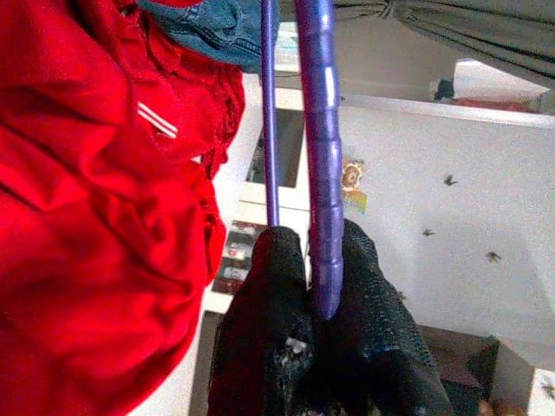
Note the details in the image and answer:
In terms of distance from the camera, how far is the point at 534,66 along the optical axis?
3.723 feet

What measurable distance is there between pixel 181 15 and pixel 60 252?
0.693 feet

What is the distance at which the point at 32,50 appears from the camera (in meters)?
0.113

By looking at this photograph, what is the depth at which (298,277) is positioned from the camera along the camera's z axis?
0.069m

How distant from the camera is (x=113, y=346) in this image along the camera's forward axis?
157 millimetres

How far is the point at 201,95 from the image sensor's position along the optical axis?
40.2 centimetres

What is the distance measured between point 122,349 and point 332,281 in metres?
0.139

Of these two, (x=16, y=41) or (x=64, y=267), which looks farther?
(x=64, y=267)

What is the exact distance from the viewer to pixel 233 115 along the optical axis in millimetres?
515

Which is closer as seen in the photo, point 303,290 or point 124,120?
point 303,290

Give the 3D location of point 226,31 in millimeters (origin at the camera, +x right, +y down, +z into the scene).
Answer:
(-49, -163, 330)

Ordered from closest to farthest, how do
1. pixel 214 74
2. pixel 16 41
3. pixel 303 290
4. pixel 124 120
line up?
pixel 303 290 < pixel 16 41 < pixel 124 120 < pixel 214 74

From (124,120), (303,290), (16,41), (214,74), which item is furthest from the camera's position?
(214,74)

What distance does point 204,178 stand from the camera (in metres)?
0.463

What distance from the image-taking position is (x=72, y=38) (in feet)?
0.395

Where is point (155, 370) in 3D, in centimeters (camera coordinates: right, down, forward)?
(-6.4, 8.7, 18.0)

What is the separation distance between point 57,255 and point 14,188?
0.118ft

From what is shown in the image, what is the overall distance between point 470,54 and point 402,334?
1.423 metres

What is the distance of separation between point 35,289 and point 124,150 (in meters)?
0.072

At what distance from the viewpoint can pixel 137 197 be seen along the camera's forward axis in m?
0.178

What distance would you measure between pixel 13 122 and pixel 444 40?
1362 mm

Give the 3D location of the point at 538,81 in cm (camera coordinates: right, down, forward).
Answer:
(87.1, -40.9, 116.2)

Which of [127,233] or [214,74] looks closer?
[127,233]
